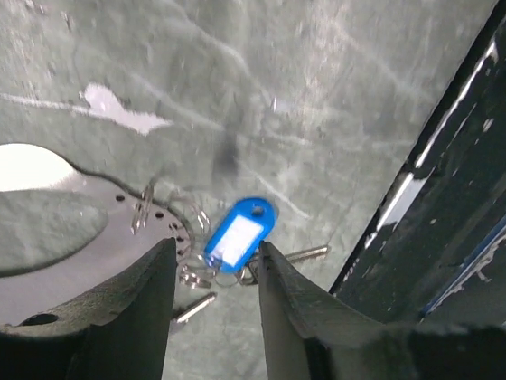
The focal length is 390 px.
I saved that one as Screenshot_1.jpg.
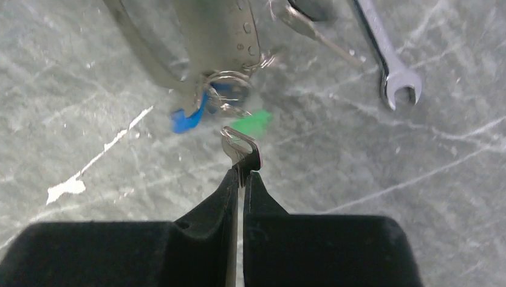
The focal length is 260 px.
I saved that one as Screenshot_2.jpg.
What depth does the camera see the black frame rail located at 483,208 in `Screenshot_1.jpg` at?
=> 193 mm
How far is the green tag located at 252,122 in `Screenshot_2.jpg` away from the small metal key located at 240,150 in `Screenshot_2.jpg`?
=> 83 mm
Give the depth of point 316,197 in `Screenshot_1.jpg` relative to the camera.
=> 184 mm
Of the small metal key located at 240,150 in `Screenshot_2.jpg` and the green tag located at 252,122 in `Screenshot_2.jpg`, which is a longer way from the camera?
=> the green tag
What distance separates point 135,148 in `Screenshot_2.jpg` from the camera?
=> 205 mm
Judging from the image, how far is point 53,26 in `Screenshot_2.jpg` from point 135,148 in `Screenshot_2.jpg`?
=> 98 mm
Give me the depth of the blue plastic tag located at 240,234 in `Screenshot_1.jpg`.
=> 189 mm
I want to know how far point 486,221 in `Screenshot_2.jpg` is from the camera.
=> 254 mm
